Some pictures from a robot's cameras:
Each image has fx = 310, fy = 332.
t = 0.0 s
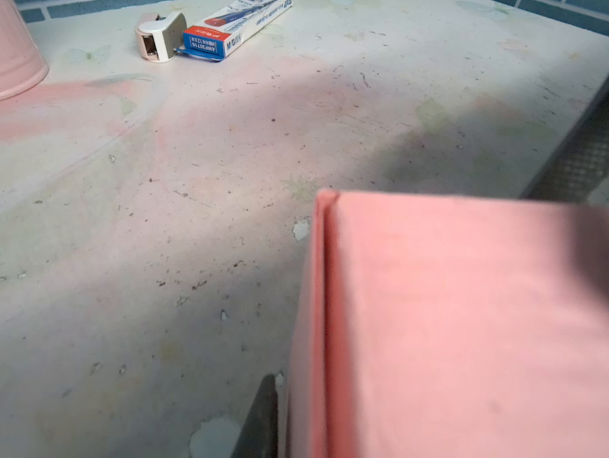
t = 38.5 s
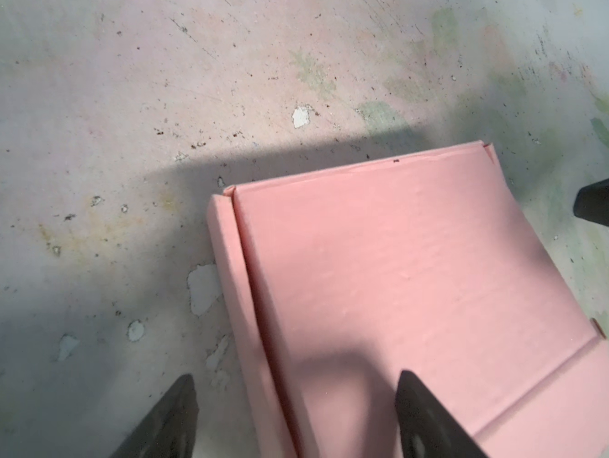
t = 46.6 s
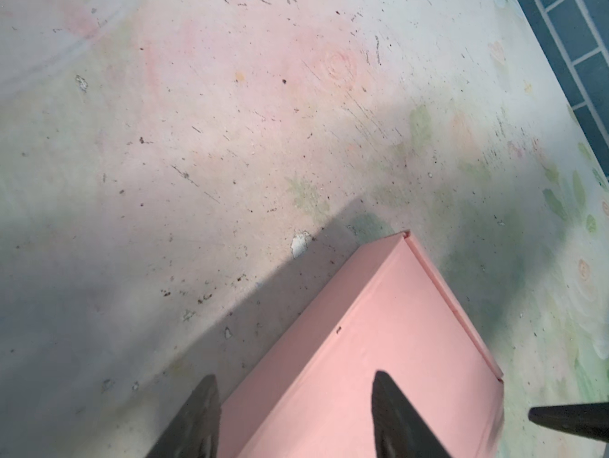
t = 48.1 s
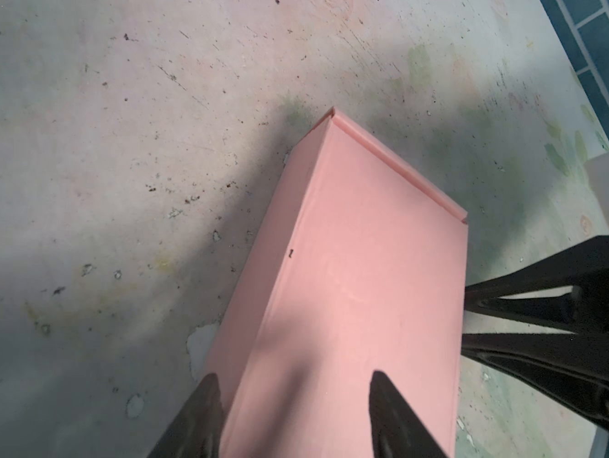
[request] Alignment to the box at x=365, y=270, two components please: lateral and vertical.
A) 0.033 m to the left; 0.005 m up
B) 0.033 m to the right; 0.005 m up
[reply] B
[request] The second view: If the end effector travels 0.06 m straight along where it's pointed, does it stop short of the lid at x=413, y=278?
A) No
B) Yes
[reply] A
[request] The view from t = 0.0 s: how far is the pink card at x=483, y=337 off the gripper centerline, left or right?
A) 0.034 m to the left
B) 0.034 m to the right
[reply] B
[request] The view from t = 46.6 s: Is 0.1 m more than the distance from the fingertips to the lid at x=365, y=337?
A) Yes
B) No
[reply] A
